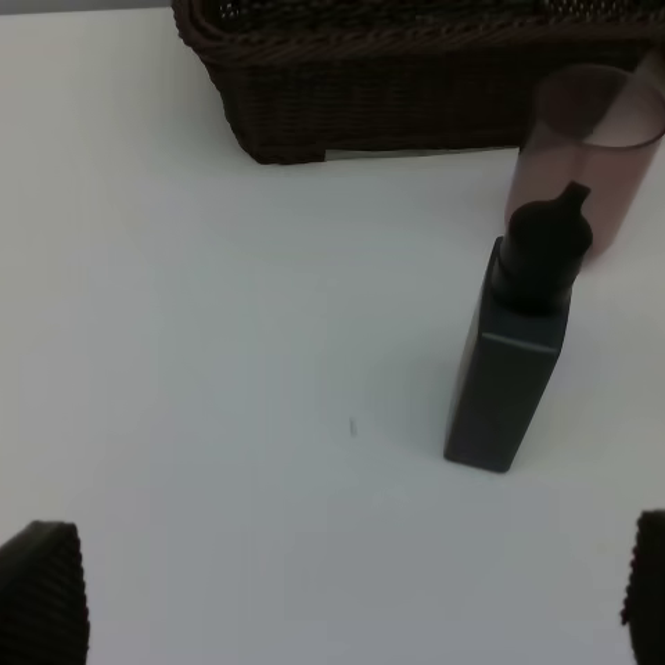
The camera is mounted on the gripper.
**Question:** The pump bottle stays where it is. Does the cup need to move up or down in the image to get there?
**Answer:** down

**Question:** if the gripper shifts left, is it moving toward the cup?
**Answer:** nope

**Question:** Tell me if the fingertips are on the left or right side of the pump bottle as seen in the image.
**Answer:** left

